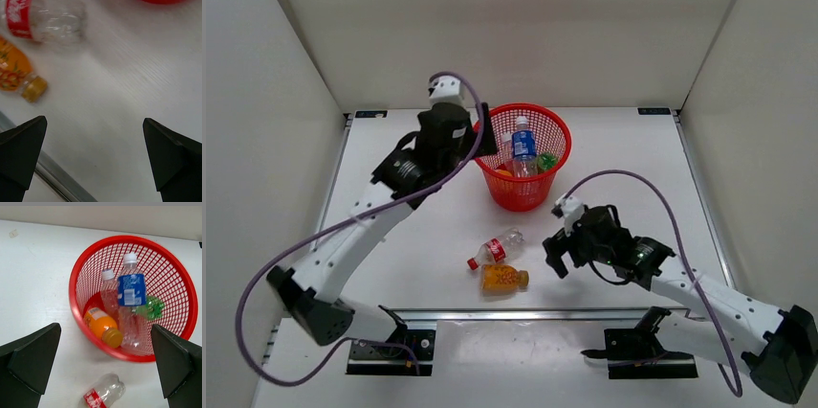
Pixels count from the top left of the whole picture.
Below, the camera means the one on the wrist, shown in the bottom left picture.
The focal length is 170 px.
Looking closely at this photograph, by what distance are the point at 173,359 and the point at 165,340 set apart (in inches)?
0.62

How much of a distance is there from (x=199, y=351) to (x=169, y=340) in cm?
2.1

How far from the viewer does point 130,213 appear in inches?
21.90

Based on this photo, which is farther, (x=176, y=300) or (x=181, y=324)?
(x=176, y=300)

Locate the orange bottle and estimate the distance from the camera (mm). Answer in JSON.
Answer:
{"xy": [101, 325], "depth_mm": 383}

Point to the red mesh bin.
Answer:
[181, 286]

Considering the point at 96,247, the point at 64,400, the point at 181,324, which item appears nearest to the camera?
the point at 96,247

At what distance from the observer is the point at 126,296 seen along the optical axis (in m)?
0.37

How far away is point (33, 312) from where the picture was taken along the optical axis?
472mm

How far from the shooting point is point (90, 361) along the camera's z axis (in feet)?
1.50

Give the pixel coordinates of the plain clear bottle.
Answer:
(109,296)

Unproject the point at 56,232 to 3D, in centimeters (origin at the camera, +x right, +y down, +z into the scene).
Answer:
(-15.0, -25.0, 56.3)

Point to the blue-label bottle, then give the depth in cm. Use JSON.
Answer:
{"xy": [131, 290], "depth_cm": 36.2}

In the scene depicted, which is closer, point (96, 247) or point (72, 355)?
point (96, 247)

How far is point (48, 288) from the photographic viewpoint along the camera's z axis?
1.642 feet

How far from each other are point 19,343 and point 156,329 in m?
0.10

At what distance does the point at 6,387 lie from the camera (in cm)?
7.7

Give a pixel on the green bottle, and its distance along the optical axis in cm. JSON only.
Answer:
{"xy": [153, 307], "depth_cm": 41.7}

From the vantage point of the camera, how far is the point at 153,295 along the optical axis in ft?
1.45

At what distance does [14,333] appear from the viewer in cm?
44.8

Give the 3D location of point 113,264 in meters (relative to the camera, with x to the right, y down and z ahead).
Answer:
(0.032, -0.111, 0.431)

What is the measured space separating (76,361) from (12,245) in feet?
1.31
